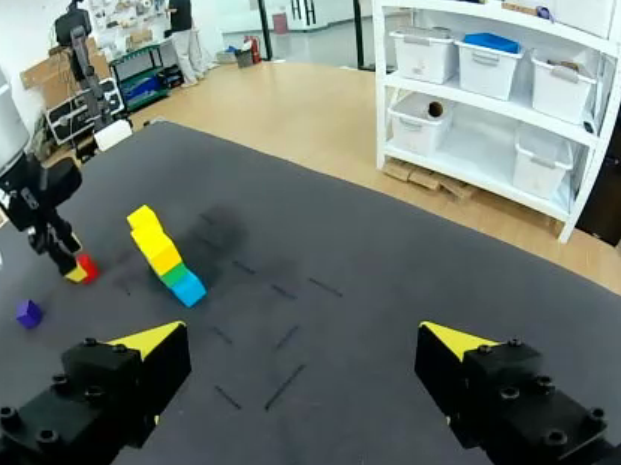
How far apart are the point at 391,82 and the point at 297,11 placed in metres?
2.886

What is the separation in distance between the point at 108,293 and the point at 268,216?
26.2 centimetres

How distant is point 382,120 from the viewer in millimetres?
1575

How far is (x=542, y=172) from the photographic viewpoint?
1139 millimetres

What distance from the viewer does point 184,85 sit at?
3.725 metres

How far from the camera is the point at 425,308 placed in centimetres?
31.9

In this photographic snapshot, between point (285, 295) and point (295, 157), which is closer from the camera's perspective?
point (285, 295)

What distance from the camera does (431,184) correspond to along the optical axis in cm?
155.5

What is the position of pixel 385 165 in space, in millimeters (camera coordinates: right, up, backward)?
(421, 377, -1720)

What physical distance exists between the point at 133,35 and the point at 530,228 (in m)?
4.889

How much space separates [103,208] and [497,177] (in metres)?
1.562

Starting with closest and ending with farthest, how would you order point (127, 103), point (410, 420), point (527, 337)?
point (410, 420), point (527, 337), point (127, 103)

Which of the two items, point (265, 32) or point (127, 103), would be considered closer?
point (127, 103)

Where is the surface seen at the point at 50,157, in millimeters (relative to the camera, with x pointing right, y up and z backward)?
(-3282, 888, -2896)

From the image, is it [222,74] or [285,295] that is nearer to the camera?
[285,295]

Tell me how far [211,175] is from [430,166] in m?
1.258

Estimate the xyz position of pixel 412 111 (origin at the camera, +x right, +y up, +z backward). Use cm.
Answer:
(52.8, 62.5, -149.8)

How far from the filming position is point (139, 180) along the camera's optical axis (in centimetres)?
58.4

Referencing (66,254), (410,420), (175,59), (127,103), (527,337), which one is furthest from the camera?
(175,59)

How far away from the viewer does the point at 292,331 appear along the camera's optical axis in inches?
12.58

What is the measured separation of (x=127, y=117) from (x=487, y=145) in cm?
369.0

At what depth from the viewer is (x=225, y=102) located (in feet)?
9.701

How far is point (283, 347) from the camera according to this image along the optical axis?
12.04 inches
